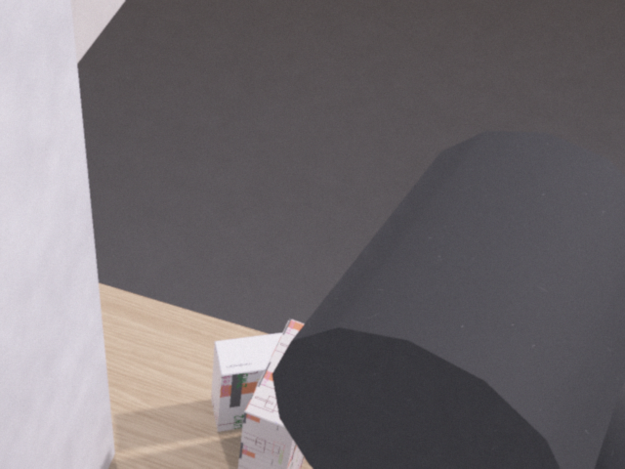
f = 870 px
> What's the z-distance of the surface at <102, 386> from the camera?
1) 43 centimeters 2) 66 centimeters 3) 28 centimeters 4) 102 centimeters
2)
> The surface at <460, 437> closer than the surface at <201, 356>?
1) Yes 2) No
1)
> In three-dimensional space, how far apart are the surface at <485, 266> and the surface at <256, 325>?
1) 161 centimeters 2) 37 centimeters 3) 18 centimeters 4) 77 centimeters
1)
